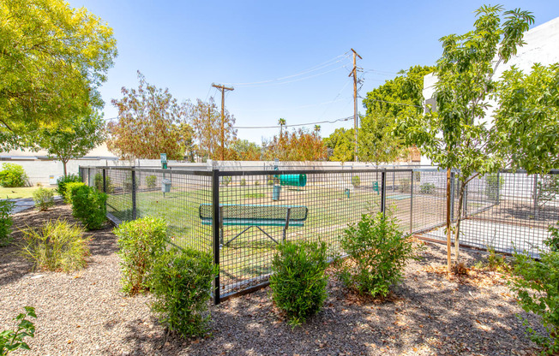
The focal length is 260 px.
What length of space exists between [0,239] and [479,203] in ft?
32.8

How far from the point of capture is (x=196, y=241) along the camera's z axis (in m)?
3.41

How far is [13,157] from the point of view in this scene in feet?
105

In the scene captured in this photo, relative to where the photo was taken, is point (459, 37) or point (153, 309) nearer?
point (153, 309)

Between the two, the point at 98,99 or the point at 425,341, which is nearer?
the point at 425,341

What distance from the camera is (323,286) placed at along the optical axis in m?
2.58

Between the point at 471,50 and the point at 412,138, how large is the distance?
1.36 m

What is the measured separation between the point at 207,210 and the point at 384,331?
234cm

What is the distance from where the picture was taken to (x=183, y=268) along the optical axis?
2.31m

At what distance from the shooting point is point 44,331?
2.48 m

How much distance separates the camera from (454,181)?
586 centimetres

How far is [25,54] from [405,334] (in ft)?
27.5

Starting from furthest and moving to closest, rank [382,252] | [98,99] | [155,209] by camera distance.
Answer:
1. [98,99]
2. [155,209]
3. [382,252]

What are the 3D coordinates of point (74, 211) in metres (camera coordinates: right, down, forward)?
(-5.03, 0.83, 6.41)

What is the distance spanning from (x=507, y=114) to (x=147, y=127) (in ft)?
83.7

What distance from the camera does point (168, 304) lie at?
2.25m

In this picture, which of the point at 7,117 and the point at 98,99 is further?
the point at 98,99

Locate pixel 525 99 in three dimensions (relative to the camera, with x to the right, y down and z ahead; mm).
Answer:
(2871, -917, 3055)

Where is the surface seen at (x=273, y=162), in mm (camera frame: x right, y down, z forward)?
(-545, -1552, 25578)

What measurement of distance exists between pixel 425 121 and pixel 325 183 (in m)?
1.65

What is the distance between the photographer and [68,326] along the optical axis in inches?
102

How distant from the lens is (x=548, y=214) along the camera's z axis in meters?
4.39

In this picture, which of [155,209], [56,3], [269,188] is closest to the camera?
[269,188]
